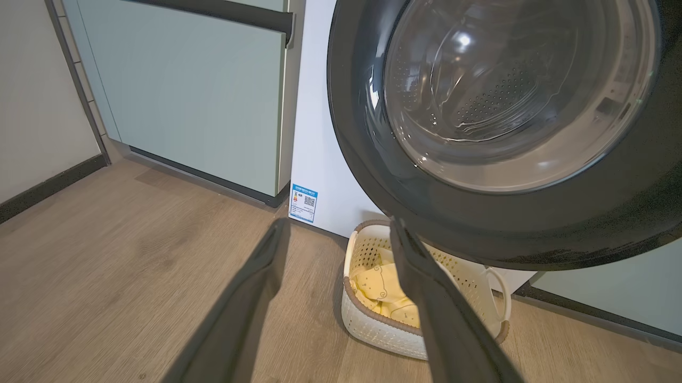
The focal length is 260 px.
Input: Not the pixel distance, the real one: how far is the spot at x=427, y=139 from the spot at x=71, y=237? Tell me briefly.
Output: About 87.7cm.
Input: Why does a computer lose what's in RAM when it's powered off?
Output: Typical RAM is volatile, so it needs constant power to hold its data.
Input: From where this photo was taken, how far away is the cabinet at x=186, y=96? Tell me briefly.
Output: The depth is 59.6cm.
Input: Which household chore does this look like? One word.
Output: laundry
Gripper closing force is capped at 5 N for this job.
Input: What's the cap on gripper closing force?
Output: 5 N
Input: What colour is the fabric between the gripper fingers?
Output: yellow
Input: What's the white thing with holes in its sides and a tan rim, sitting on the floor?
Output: a laundry basket
